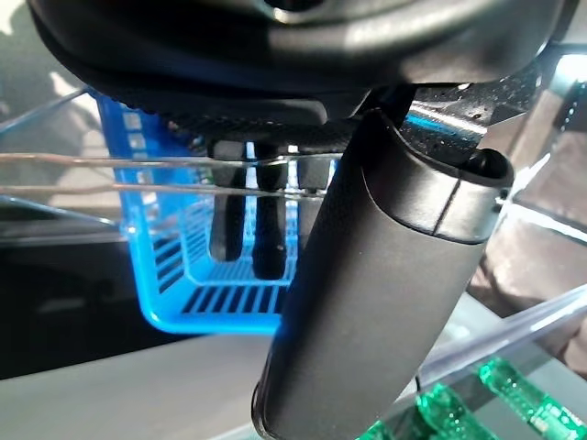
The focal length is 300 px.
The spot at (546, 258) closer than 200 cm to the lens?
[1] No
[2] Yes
2
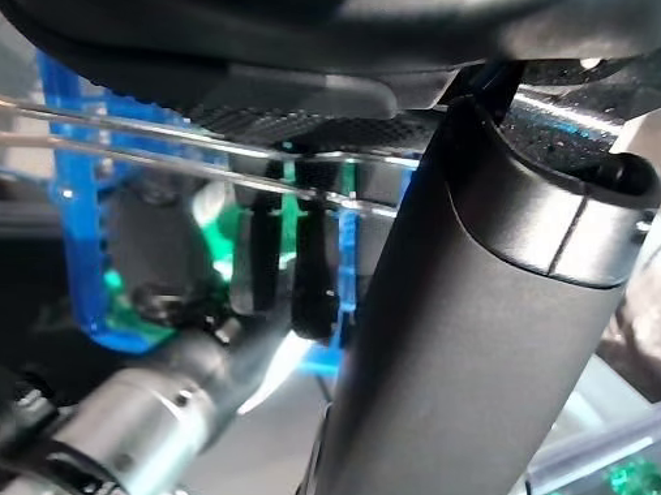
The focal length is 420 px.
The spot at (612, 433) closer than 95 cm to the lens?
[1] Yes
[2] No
1
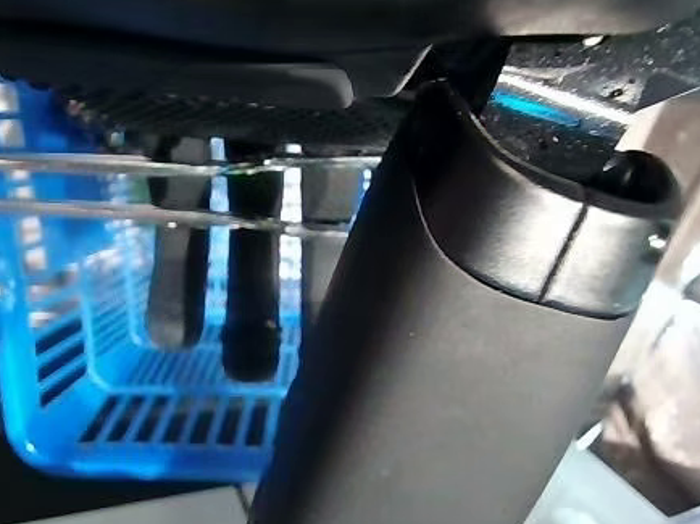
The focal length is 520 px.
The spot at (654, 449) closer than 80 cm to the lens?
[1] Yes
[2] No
2
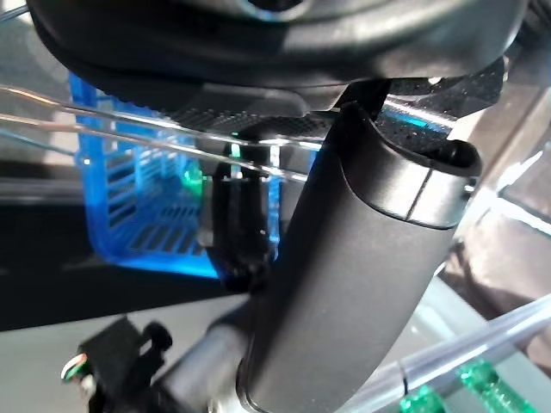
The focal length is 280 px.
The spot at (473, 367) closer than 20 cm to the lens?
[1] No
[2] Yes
1
